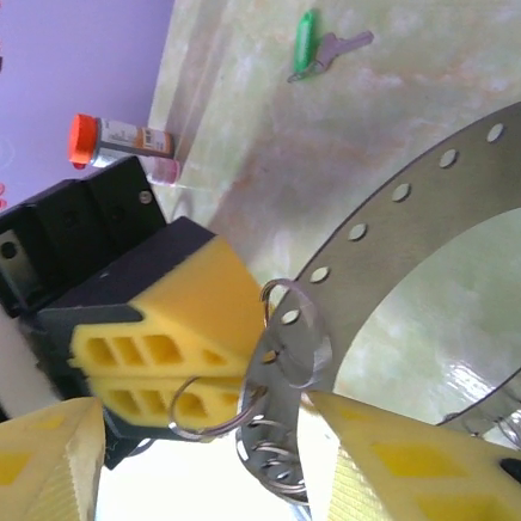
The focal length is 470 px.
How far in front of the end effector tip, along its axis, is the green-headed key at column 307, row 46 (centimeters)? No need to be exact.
27 cm in the pointing direction.
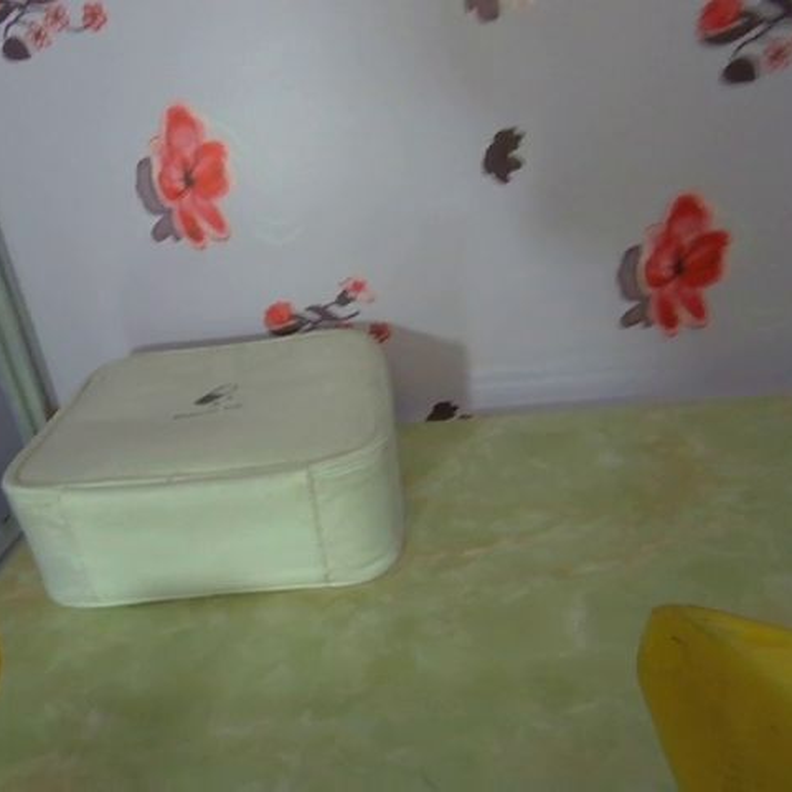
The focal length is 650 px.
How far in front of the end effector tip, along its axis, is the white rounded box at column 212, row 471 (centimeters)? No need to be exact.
25 cm in the pointing direction.
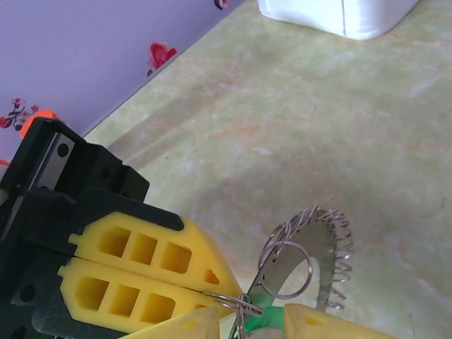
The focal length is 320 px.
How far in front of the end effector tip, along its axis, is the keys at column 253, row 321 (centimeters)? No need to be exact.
2 cm in the pointing direction.
